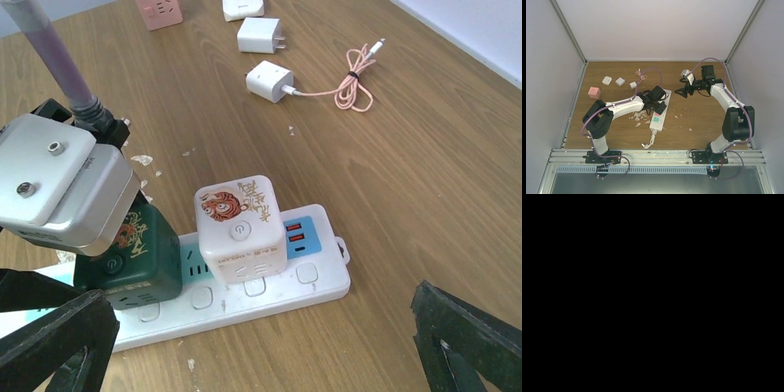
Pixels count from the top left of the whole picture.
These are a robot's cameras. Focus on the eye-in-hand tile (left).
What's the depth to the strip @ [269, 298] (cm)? 24.3 cm
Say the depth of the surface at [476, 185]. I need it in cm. 30.7 cm
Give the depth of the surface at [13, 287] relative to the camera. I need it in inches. 6.4 in
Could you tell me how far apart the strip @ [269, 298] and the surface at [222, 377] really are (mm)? 71 mm
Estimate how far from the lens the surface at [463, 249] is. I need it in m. 0.275 m
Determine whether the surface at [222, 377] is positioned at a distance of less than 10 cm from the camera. no
